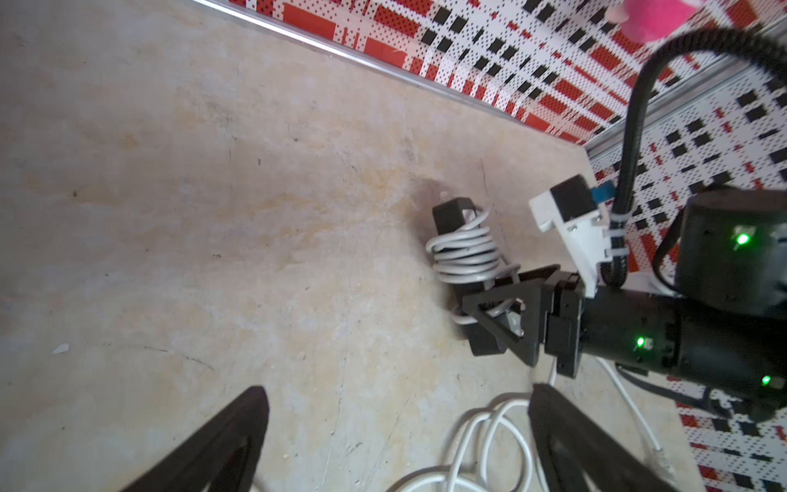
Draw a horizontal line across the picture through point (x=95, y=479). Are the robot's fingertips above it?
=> Yes.
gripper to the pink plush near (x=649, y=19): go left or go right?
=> Right.
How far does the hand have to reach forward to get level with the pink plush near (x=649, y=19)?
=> About 316 millimetres.
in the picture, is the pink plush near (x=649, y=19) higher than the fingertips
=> Yes.
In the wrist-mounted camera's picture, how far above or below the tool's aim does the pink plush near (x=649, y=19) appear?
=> Up 158 millimetres.
